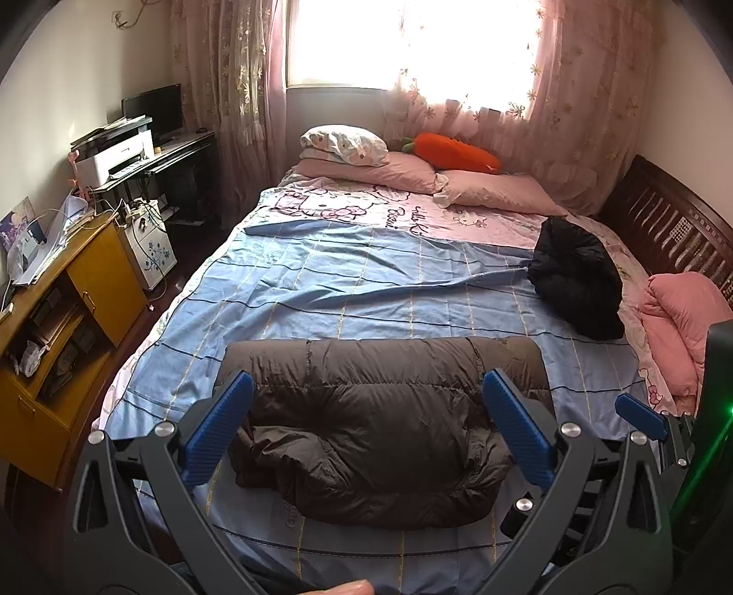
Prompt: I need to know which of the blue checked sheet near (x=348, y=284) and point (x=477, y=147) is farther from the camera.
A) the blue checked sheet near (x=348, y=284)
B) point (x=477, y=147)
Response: B) point (x=477, y=147)

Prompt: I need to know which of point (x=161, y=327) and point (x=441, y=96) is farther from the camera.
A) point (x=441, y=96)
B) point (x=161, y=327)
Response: A) point (x=441, y=96)

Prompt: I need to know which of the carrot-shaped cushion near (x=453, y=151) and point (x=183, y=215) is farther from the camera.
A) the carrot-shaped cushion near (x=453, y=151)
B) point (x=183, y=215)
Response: B) point (x=183, y=215)

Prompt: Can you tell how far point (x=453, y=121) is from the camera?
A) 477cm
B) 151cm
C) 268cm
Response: B) 151cm

